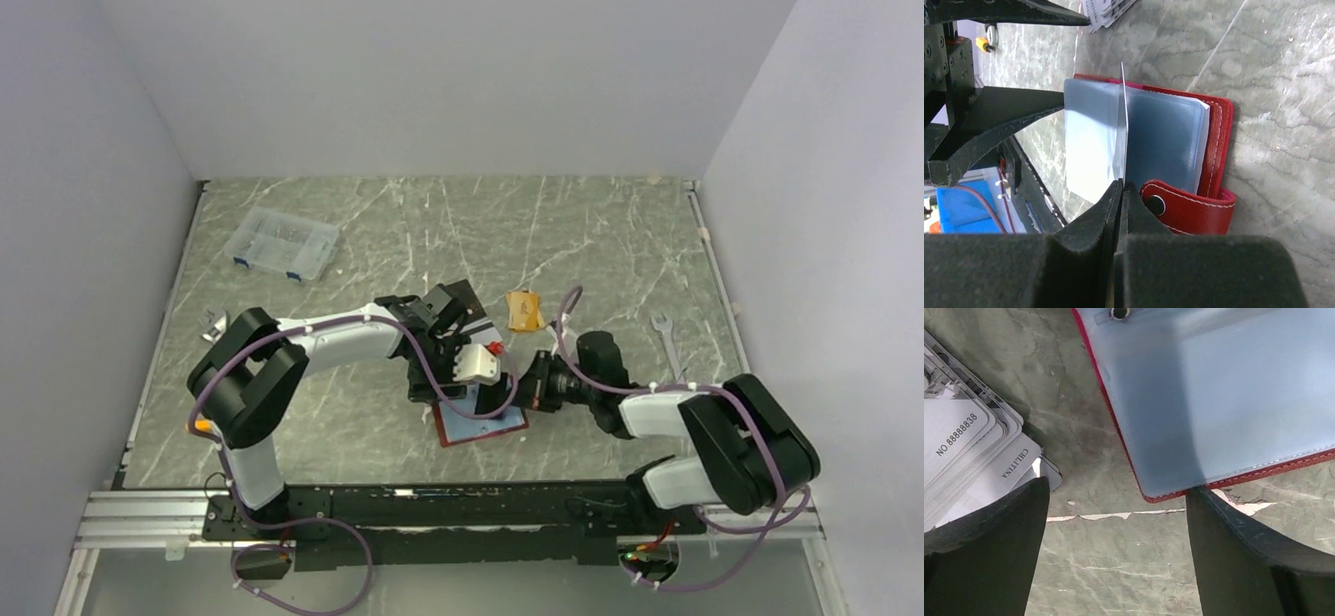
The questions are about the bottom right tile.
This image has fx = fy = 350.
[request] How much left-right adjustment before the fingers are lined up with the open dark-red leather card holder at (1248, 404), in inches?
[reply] Should be 1.9 inches to the right.
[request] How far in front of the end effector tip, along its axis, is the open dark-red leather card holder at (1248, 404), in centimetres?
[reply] Around 0.7 centimetres to go.
